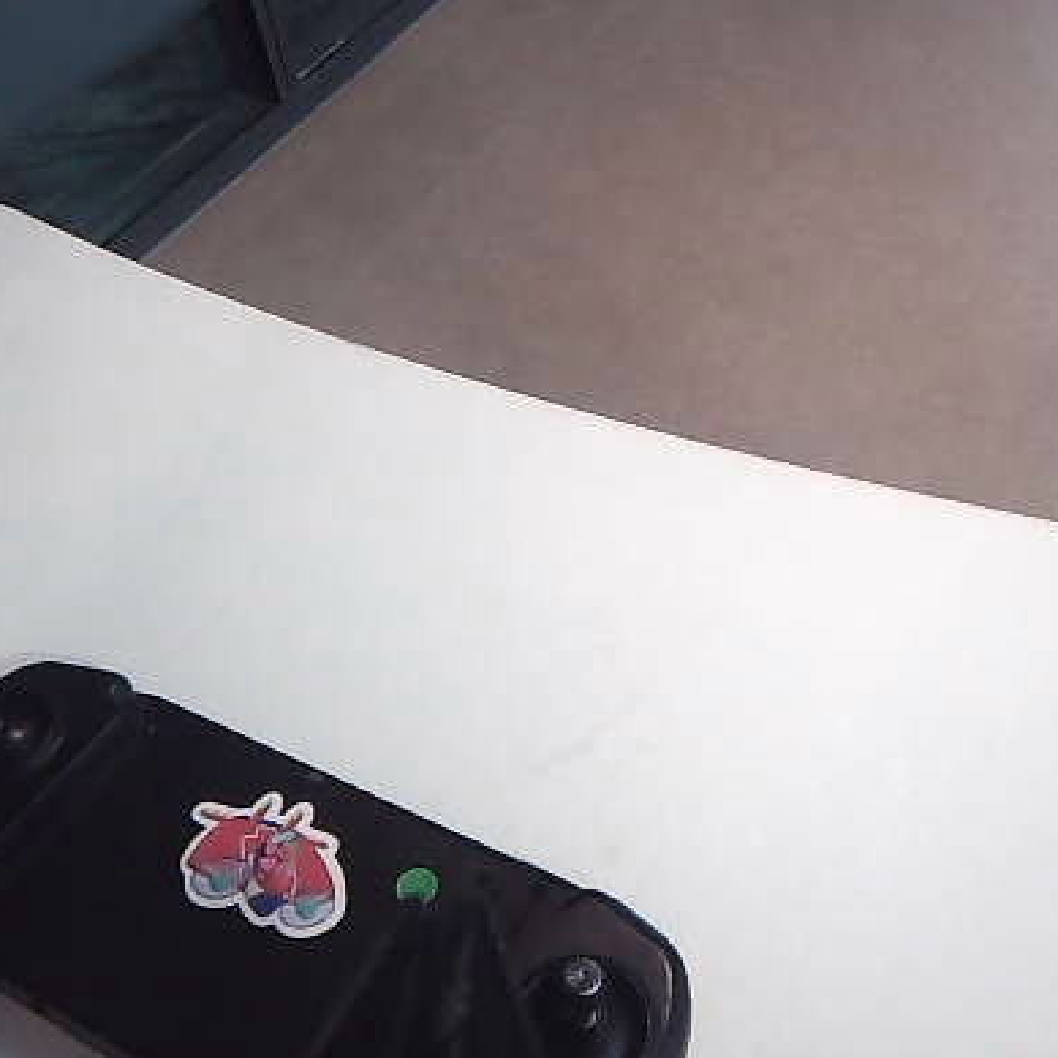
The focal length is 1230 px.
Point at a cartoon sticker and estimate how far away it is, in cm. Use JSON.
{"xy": [257, 858], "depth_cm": 31.1}
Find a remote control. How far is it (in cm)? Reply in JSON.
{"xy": [297, 953], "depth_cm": 29.2}
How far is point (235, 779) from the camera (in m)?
0.329
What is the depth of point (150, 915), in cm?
30.0
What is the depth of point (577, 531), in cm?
40.4
